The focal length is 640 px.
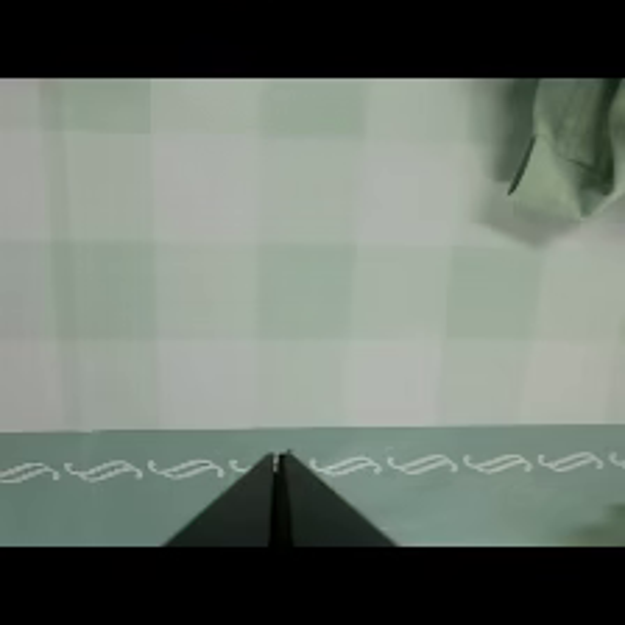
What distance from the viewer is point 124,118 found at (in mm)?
242

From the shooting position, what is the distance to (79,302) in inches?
10.33

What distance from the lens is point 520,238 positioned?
27.4 centimetres

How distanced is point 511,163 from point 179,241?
0.140 metres

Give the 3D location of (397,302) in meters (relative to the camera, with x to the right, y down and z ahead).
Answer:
(0.055, -0.019, 0.277)

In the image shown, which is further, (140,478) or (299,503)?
(140,478)

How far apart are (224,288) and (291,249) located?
0.106 feet

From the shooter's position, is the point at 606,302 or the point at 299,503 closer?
the point at 299,503

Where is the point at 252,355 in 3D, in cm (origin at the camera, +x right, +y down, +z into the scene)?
(-0.8, 0.4, 27.8)

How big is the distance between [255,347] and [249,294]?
2.4 centimetres

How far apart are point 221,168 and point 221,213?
0.017 metres

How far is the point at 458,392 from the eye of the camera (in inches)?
11.54

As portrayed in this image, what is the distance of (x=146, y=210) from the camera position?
0.253 meters

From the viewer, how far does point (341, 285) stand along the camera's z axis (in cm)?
27.2

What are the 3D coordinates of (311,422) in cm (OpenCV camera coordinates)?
(1.8, 3.4, 29.1)

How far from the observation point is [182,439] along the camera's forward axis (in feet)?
0.941

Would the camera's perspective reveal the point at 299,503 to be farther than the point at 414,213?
No

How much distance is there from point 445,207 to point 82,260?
15.0 centimetres

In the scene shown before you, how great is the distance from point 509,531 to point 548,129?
0.626 feet

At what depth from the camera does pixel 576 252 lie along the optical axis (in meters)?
0.278

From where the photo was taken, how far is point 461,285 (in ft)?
0.911
